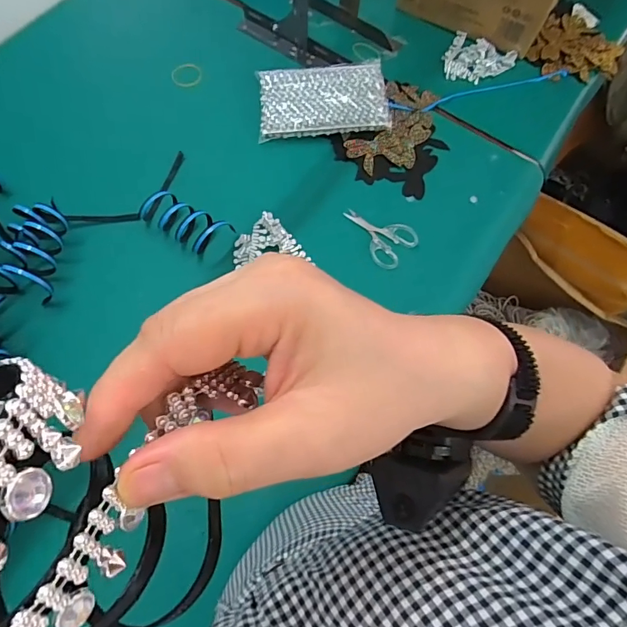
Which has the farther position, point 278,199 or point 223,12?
point 223,12

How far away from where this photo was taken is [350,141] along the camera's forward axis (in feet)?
2.35

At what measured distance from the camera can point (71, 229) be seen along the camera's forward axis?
61.7cm

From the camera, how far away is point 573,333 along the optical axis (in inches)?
45.56

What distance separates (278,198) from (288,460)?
0.60 m

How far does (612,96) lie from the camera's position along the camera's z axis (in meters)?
1.23

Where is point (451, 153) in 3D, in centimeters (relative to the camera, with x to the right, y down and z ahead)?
(23.1, -26.8, 72.2)

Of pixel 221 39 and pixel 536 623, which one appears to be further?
pixel 221 39

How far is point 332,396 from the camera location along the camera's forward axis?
12.6 centimetres

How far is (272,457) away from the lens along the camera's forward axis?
0.12m

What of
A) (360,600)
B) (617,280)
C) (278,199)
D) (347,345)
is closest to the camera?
(347,345)

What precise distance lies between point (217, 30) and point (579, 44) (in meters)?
0.69

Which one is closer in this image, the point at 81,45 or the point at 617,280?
the point at 81,45

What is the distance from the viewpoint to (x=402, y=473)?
20.9 cm

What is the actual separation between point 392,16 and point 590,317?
0.85 metres

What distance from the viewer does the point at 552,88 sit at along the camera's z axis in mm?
793

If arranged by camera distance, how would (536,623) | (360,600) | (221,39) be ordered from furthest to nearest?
(221,39), (360,600), (536,623)

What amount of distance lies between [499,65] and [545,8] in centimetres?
10.3

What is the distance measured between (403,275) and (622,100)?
42.57 inches

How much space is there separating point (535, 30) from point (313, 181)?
51.2 centimetres

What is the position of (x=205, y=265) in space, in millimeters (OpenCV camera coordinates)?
(-158, -72, 638)

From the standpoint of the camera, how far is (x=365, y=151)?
71.1 cm

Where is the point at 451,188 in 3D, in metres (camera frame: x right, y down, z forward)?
(0.223, -0.203, 0.702)
